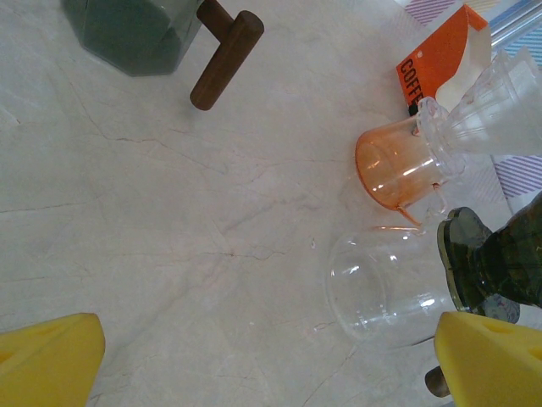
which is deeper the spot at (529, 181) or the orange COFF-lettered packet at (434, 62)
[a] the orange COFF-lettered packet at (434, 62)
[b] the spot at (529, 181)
b
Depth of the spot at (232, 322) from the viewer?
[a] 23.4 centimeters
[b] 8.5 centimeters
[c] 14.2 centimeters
a
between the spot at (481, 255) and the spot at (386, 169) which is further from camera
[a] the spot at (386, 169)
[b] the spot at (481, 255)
a
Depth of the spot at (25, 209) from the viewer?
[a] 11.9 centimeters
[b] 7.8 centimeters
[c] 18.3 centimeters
c
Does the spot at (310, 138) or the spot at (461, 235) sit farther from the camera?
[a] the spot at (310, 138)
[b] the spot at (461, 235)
a
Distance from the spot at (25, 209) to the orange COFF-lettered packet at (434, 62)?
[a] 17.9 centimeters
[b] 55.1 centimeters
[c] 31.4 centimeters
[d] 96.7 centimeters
b
